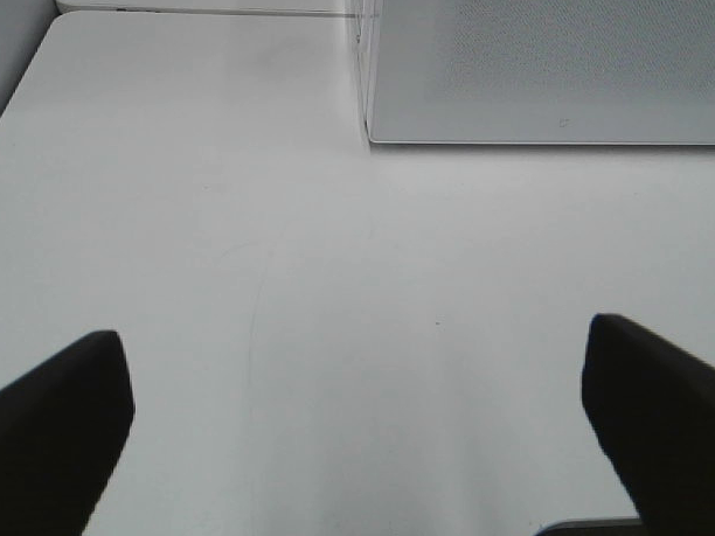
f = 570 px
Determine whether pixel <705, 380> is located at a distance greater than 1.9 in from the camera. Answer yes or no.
Yes.
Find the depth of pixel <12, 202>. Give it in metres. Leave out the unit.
0.494
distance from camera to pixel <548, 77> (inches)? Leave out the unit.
19.4
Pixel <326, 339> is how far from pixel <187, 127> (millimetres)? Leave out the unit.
280
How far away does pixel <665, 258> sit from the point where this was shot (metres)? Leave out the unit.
0.479
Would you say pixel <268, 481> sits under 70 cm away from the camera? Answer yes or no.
Yes.
